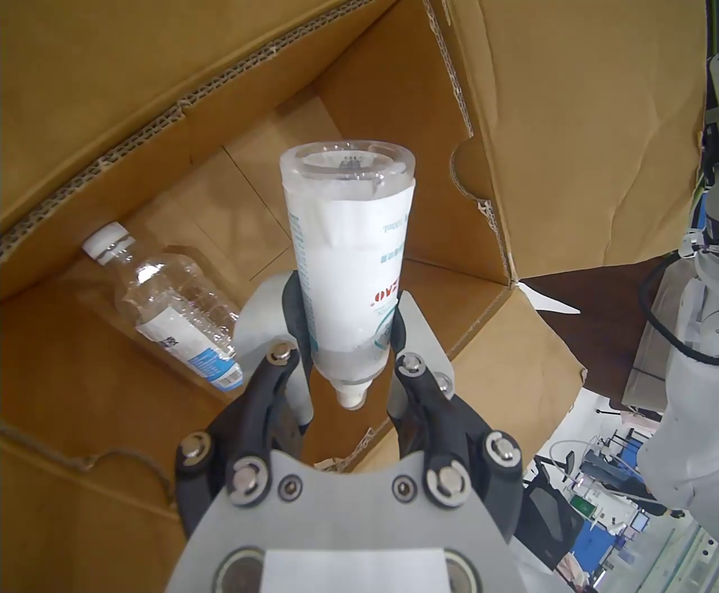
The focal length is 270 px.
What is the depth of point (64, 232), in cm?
12.5
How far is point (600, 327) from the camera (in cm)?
61.3
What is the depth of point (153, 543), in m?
0.127
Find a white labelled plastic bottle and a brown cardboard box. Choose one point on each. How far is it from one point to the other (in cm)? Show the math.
White labelled plastic bottle: at (348, 236), depth ~ 8.2 cm
Brown cardboard box: at (141, 73), depth ~ 8.0 cm
Gap in the image plane ~ 8.7 cm
Depth gap = 8.2 - 8.0 = 0.2 cm
Distance = sqrt(gap in the image plane**2 + depth gap**2) = sqrt(8.7**2 + 0.2**2) = 8.7 cm
